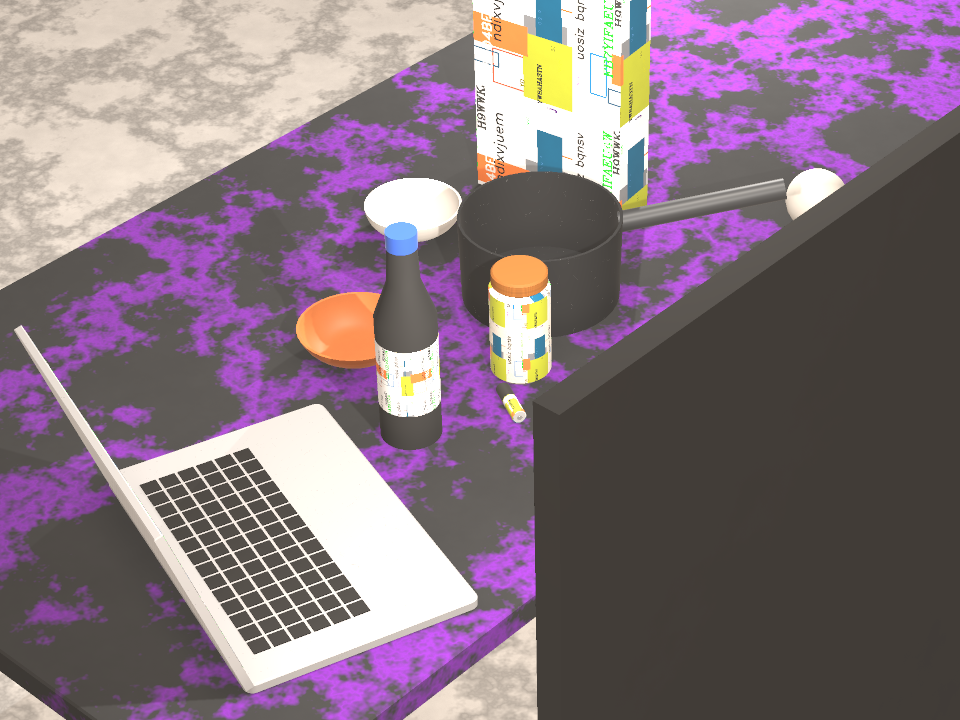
[request] The bottle near 407,348 is how far from the camera, in feet?
[reply] 7.2 ft
[request] Camera distance of the pot near 569,229, in feet?
[reply] 8.3 ft
[request] Give the depth of the battery near 511,402 relative to the camera. [feet]
[reply] 7.6 ft
[request] Which is farther away in this picture, the spot at 910,467 or the bowl near 340,330?
[reply] the bowl near 340,330
[request] What's the range from the camera to the spot at 540,169, in feet?
[reply] 8.5 ft
[request] quick q: the spot at 61,121 under 20 ft from the cam? Return a boolean.
[reply] true
[request] If I'm looking through this camera, how far away is the spot at 405,264, in feet?
[reply] 7.1 ft
